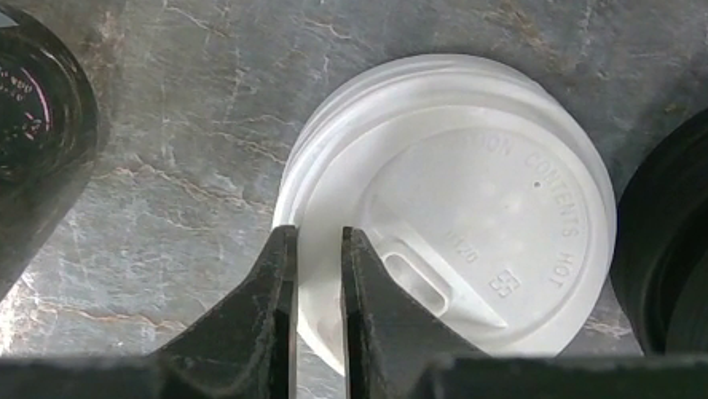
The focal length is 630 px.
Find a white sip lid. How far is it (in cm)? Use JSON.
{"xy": [477, 185], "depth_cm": 14.9}
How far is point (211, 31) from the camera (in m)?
0.167
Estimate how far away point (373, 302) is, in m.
0.098
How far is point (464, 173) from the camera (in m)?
0.148
